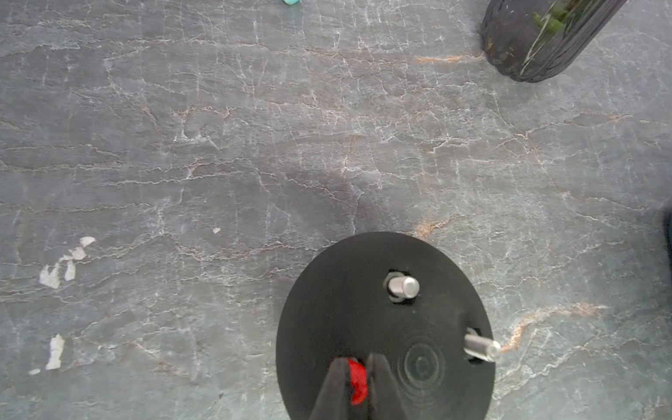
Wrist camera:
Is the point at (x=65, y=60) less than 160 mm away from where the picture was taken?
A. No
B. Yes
A
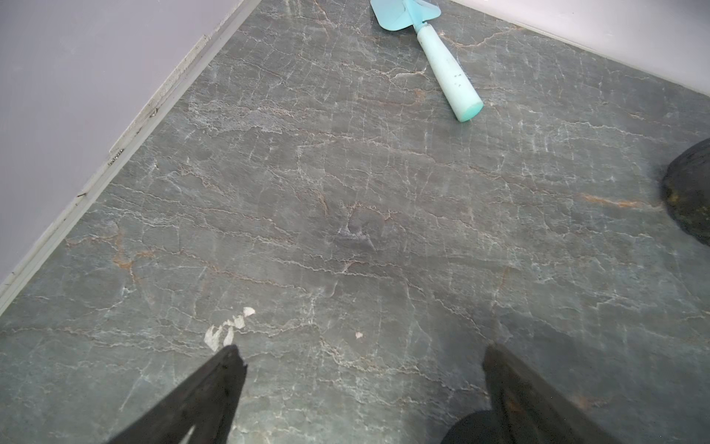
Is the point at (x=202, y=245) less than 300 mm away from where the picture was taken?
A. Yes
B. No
A
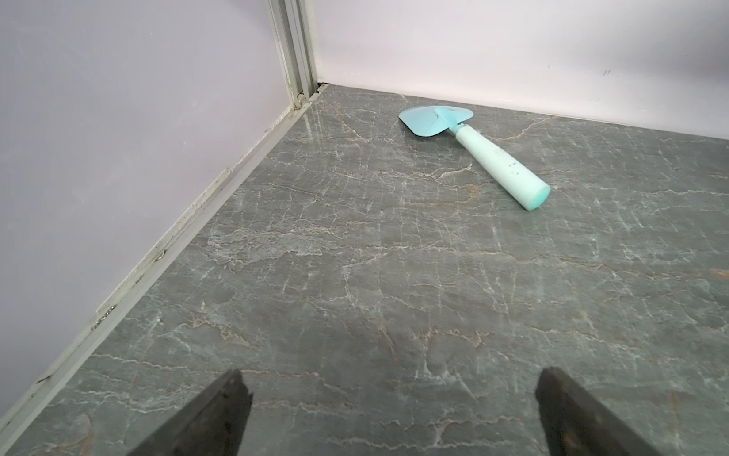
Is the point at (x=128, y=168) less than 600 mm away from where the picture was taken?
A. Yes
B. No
A
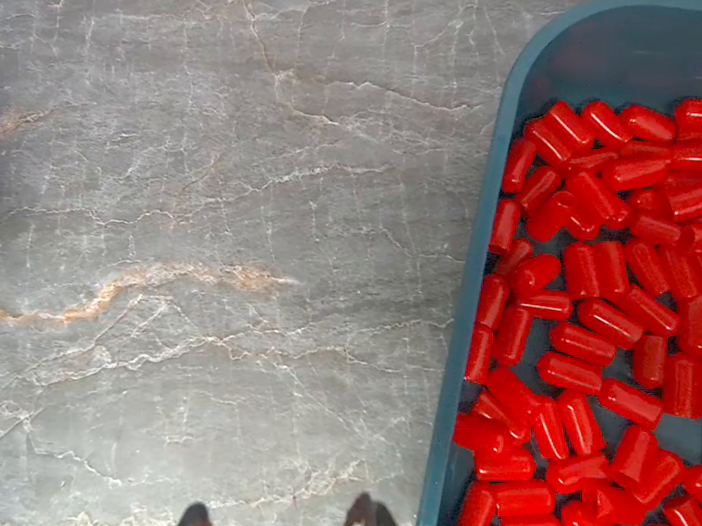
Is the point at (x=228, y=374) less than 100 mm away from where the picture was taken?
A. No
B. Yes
A
